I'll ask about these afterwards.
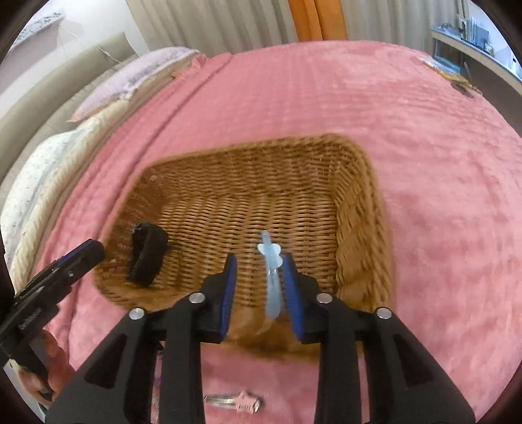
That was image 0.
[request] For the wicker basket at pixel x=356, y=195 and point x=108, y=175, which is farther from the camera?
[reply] point x=108, y=175
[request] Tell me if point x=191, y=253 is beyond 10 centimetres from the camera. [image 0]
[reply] yes
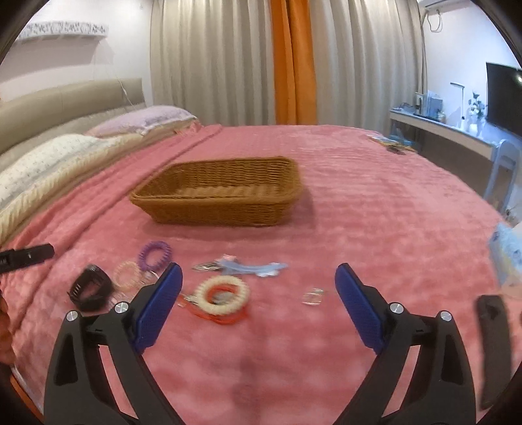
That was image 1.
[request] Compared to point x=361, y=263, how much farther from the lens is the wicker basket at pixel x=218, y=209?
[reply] 4.8 centimetres
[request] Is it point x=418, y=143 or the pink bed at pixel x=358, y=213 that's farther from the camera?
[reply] point x=418, y=143
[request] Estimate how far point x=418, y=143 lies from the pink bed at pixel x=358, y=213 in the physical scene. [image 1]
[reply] 220.1 centimetres
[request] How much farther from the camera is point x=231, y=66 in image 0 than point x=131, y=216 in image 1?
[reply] 33.9 centimetres
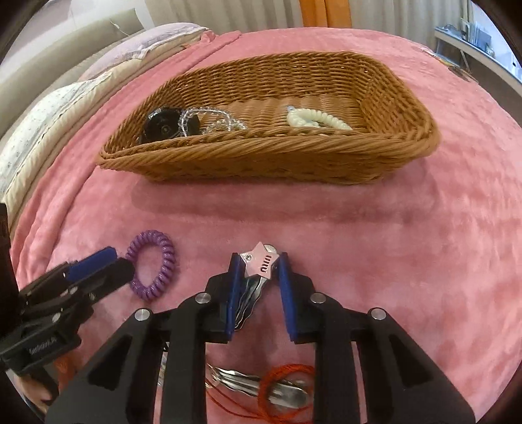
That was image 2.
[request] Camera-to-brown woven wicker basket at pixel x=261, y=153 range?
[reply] 10.1 centimetres
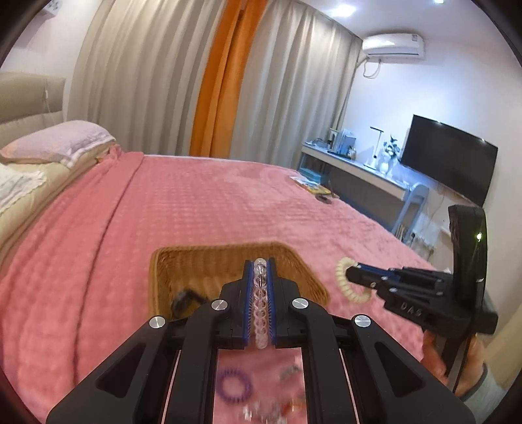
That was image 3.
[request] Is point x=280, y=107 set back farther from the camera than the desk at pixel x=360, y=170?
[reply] yes
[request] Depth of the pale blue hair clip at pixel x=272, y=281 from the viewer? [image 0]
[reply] 16.3 centimetres
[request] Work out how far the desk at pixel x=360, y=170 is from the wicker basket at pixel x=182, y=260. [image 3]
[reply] 163.3 centimetres
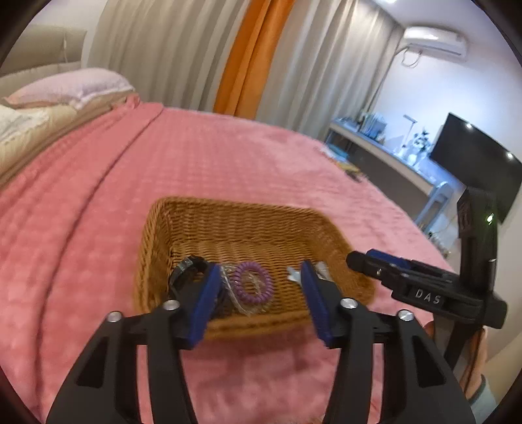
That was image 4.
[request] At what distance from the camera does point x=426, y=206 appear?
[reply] 109.0 centimetres
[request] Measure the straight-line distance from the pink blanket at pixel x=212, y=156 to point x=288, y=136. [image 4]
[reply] 75.1 centimetres
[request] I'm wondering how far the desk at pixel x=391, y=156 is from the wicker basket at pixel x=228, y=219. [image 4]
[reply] 156.5 centimetres
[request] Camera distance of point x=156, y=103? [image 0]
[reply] 61.2 centimetres
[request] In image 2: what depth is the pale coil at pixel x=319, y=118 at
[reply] 15.3 centimetres
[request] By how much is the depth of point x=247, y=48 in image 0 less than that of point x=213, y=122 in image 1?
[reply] 65.2 centimetres
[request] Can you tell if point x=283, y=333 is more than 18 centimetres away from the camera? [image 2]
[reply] no
